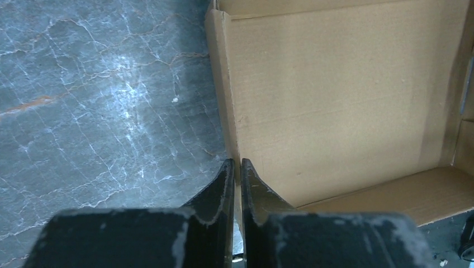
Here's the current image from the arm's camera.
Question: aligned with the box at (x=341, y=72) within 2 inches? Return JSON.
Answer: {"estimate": false}

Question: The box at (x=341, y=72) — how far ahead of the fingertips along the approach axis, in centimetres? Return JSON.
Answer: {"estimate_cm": 9.0}

